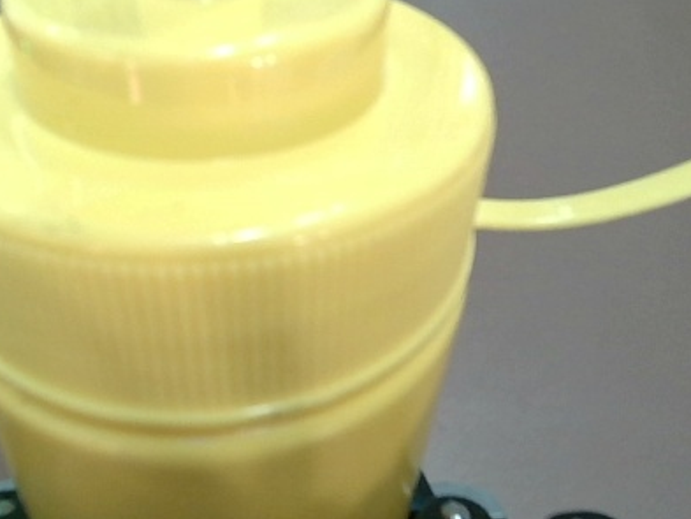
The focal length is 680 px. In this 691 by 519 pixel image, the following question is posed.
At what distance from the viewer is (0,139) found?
0.063 meters

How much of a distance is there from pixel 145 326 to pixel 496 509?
33.7 cm

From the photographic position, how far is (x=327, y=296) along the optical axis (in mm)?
67

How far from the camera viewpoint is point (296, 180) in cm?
6.6

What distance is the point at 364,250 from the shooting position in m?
0.068

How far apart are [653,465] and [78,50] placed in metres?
0.386

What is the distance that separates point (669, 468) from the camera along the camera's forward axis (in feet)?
1.233

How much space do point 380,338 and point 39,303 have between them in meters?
0.035

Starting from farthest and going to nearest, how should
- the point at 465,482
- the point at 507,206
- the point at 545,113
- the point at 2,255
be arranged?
1. the point at 545,113
2. the point at 507,206
3. the point at 465,482
4. the point at 2,255

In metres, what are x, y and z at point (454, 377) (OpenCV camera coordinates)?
(0.060, 0.065, 0.391)

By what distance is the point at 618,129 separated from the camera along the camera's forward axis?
0.464 metres

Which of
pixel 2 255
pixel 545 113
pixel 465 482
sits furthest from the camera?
pixel 545 113

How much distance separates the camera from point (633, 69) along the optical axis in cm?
48.6

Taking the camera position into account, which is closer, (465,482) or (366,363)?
(366,363)

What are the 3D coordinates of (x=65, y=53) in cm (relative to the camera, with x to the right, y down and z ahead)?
(-2.6, -1.9, 6.1)

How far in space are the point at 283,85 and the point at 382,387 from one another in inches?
1.43

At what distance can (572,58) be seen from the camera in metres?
0.488

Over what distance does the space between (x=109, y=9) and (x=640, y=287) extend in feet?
1.330

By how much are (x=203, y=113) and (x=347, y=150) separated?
0.016 m

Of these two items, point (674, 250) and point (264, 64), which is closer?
point (264, 64)

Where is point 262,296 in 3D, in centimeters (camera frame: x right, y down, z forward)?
(-0.8, 0.3, 6.3)

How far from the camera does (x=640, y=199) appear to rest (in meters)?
0.436

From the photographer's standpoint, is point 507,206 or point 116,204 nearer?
point 116,204
